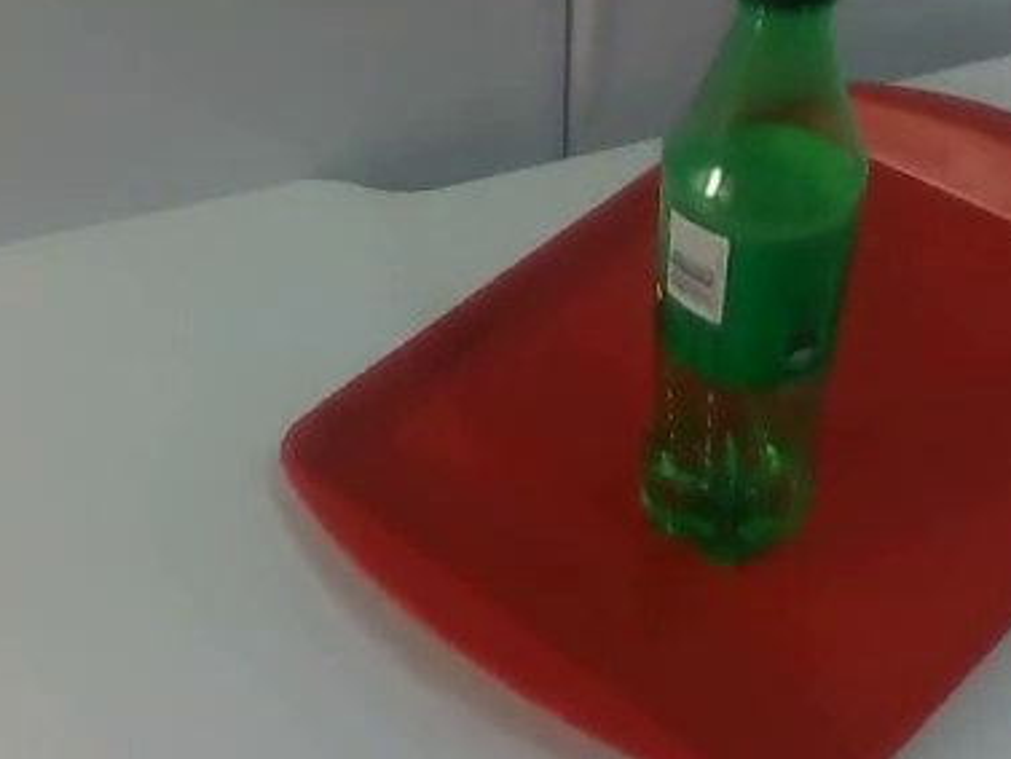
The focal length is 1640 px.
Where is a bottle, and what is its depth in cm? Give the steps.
Position in the image: (762, 167)
Edges: (660, 226), (853, 237)
Apparent size = sqrt((853 - 660)^2 + (237 - 226)^2) = 193 px
Actual size ≈ 5.7 cm
Depth = focal length * actual size / apparent size = 1640 * 5.7 / 193 = 48.4 cm
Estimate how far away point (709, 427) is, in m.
0.555
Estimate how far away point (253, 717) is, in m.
0.562
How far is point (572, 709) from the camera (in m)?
0.534
